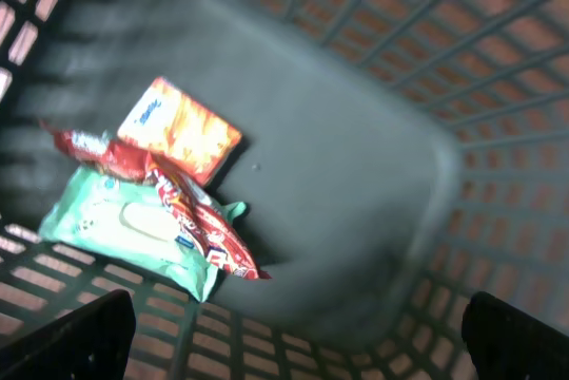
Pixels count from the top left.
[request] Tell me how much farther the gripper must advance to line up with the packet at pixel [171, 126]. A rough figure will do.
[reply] About 17 cm.
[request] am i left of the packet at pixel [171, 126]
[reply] no
